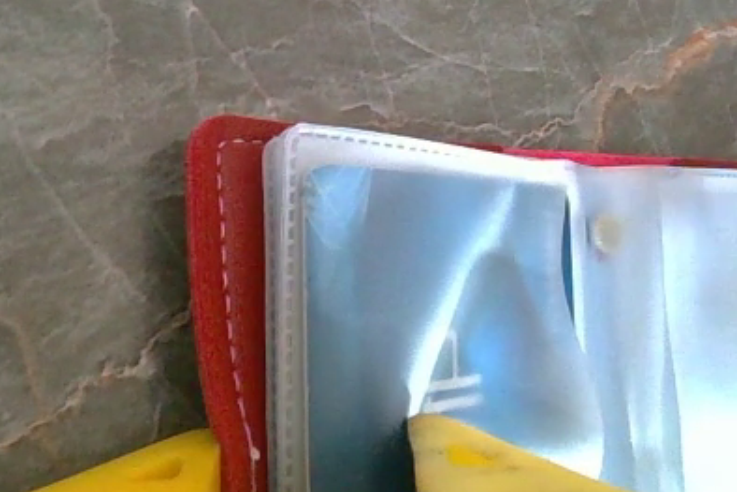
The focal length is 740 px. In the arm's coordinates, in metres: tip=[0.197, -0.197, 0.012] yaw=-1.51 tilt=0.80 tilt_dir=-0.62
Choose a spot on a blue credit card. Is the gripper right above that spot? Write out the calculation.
Blue credit card: at (438, 283)
Spot straight below the gripper: (325, 460)
Error right in the picture ~ 0.013 m
Error up in the picture ~ 0.022 m
Picture right, in the arm's axes = (cos(yaw), sin(yaw)) = (cos(-1.51), sin(-1.51)) = (0.061, -0.998)
Picture up, in the arm's axes = (-sin(yaw), cos(yaw)) = (0.998, 0.061)
Move = error right * picture right + error up * picture up = 0.013 * (0.061, -0.998) + 0.022 * (0.998, 0.061) = (0.023, -0.012) m
Goal = tip + move = (0.197, -0.197) + (0.023, -0.012) = (0.220, -0.209) m
Distance to move = sqrt(0.023**2 + (-0.012)**2) = 0.026 m
Lined up (within 0.02 m)? 0.026 >= 0.02, so no
